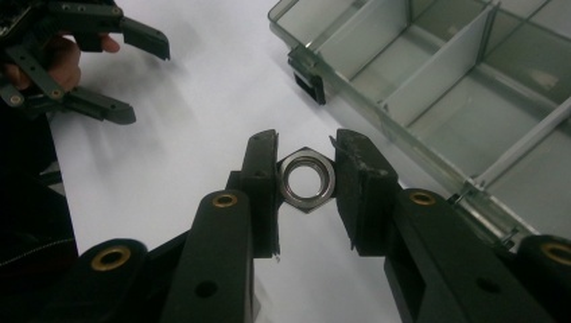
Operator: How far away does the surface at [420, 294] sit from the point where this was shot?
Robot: The depth is 66 millimeters.
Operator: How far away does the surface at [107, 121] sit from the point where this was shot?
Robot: The depth is 289 millimeters.
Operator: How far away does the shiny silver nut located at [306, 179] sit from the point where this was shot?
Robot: The depth is 176 millimeters.
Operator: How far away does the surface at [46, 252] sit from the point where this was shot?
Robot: The depth is 361 millimeters.
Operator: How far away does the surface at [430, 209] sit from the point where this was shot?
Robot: The depth is 69 millimeters.
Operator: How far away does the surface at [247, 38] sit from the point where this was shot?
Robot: The depth is 241 millimeters.
